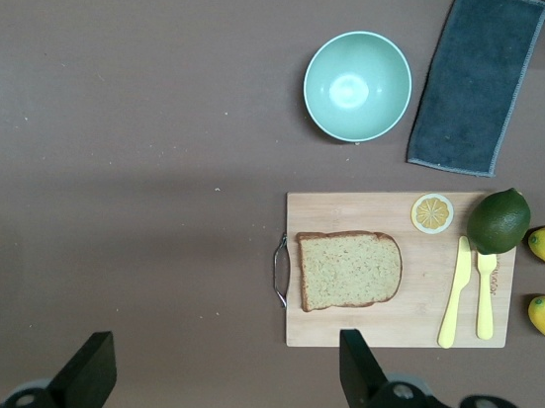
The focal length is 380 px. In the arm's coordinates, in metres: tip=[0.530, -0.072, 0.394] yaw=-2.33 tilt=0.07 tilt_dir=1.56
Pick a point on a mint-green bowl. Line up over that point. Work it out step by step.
Mint-green bowl: at (357, 81)
Spot straight below the gripper: (257, 193)
Gap right in the image ≈ 0.136 m
Gap up in the image ≈ 0.153 m
Image right, in the arm's axes = (cos(yaw), sin(yaw)) = (cos(-2.33), sin(-2.33)) = (-0.688, -0.725)
Image up, in the arm's axes = (-sin(yaw), cos(yaw)) = (0.725, -0.688)
Move = gap right * image right + gap up * image up = 0.136 * (-0.688, -0.725) + 0.153 * (0.725, -0.688) = (0.017, -0.204) m
Goal = tip + move = (0.530, -0.072) + (0.017, -0.204) = (0.547, -0.276) m
Length of the move = sqrt(0.017^2 + (-0.204)^2) = 0.205 m
Lined up before the move (within 0.02 m)? 0.205 >= 0.02, so no
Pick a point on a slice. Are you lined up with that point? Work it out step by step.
Slice: at (351, 269)
Spot straight below the gripper: (257, 193)
Gap right in the image ≈ 0.132 m
Gap up in the image ≈ -0.105 m
Image right, in the arm's axes = (cos(yaw), sin(yaw)) = (cos(-2.33), sin(-2.33)) = (-0.688, -0.725)
Image up, in the arm's axes = (-sin(yaw), cos(yaw)) = (0.725, -0.688)
Move = gap right * image right + gap up * image up = 0.132 * (-0.688, -0.725) + (-0.105) * (0.725, -0.688) = (-0.167, -0.023) m
Goal = tip + move = (0.530, -0.072) + (-0.167, -0.023) = (0.363, -0.095) m
Length of the move = sqrt((-0.167)^2 + (-0.023)^2) = 0.169 m
Lined up (within 0.02 m)? 0.169 >= 0.02, so no
